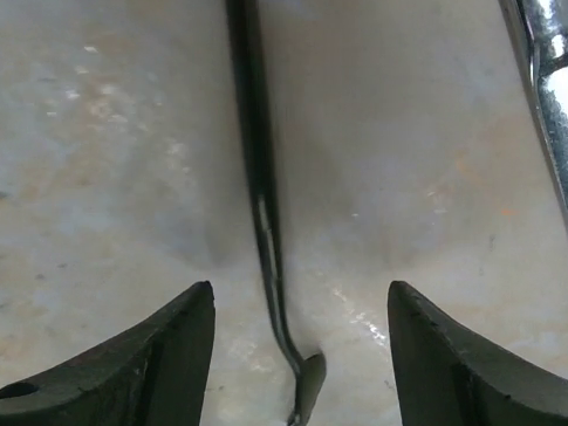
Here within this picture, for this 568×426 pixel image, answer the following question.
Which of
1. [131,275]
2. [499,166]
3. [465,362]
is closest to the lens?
[465,362]

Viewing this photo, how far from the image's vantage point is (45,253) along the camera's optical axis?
0.511ft

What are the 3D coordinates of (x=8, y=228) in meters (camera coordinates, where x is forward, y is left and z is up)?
(0.150, 0.079, -0.005)

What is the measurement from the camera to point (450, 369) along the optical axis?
83 millimetres

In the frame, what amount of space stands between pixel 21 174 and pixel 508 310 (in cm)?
15.5

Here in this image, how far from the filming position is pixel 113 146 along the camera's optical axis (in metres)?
0.130

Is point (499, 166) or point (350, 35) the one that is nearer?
point (350, 35)

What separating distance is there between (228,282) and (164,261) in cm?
2.1

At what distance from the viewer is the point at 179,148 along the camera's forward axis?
0.129m

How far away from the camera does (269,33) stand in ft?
0.357

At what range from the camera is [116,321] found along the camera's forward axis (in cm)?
17.7

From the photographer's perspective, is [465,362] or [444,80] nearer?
[465,362]

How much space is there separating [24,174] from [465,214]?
120 millimetres

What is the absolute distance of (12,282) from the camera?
0.165 meters

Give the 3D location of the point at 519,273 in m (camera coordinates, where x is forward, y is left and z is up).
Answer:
(0.155, -0.074, -0.019)

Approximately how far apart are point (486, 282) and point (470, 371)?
8.6cm

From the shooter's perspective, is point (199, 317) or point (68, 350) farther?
point (68, 350)

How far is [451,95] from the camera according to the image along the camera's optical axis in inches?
4.59

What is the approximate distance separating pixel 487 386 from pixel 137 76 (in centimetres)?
9.6

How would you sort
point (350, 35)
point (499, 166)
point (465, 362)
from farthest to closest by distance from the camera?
point (499, 166)
point (350, 35)
point (465, 362)

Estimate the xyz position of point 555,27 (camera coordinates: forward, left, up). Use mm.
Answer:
(104, -58, 40)

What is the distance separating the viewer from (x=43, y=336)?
7.25 inches
